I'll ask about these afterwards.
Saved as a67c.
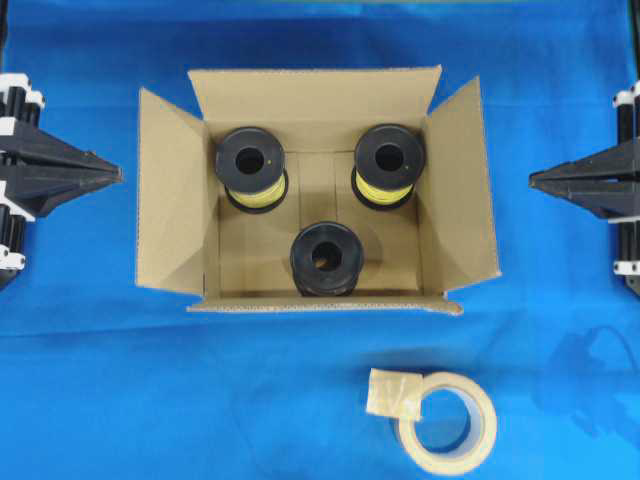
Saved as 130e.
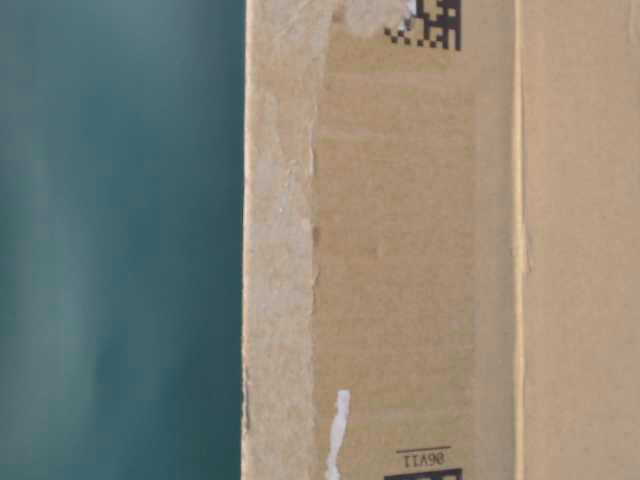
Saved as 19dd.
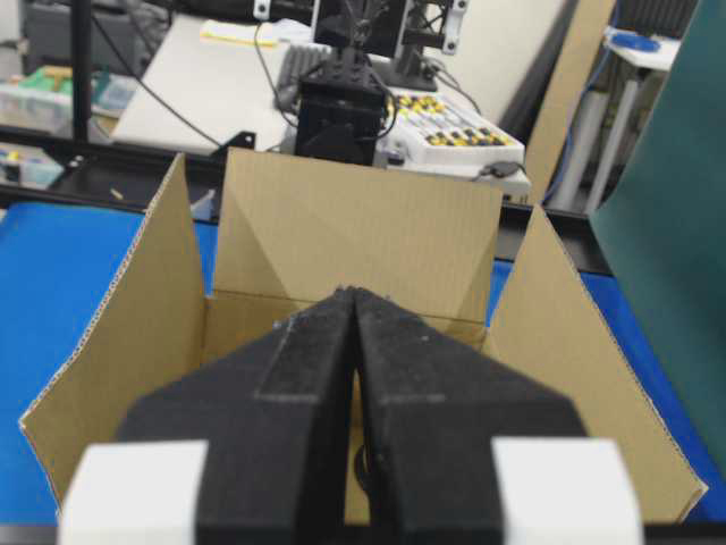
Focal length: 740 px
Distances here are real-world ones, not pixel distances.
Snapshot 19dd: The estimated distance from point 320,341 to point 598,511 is 2.0 inches.
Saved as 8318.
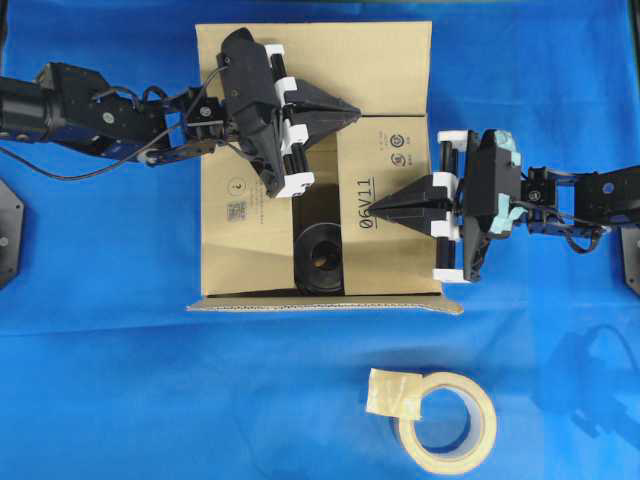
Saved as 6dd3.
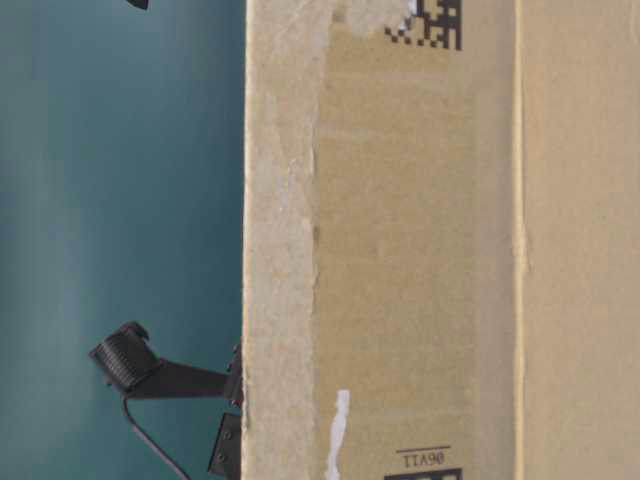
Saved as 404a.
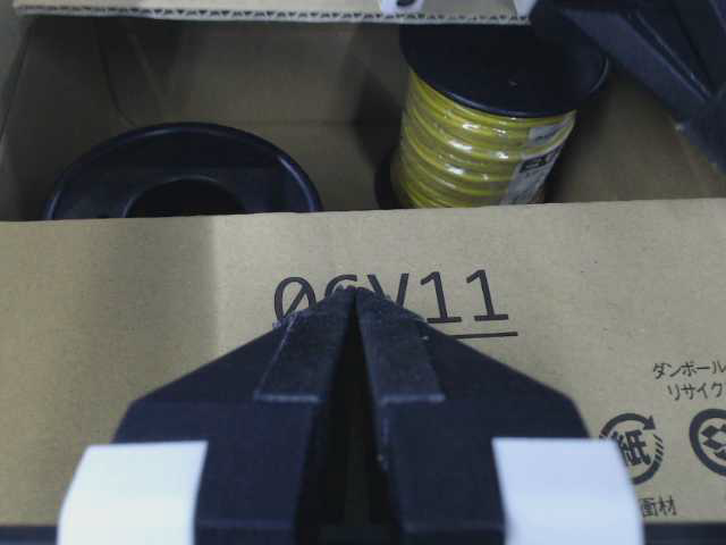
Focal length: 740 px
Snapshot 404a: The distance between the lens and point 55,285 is 5.8 inches.
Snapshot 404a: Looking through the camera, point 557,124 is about 10.8 inches away.
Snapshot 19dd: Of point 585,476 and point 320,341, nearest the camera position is point 585,476.
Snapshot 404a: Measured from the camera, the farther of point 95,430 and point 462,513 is point 95,430.
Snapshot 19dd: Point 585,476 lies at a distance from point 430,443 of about 0.7 inches.
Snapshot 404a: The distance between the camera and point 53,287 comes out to 5.8 inches.
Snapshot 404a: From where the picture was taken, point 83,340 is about 5.6 inches away.
